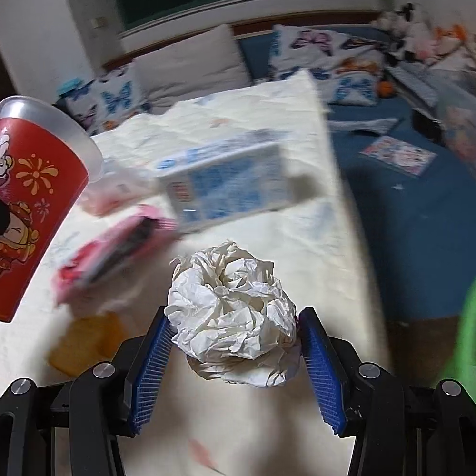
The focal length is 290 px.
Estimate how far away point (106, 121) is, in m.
1.52
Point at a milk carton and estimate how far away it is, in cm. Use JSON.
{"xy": [229, 184], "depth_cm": 24.0}
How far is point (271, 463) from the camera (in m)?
0.12
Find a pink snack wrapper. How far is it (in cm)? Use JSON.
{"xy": [114, 251], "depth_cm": 22.5}
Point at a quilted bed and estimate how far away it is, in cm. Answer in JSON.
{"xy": [257, 456], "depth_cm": 12.6}
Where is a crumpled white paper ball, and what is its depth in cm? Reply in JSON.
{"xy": [233, 308], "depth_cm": 9.0}
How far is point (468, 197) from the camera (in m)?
0.59
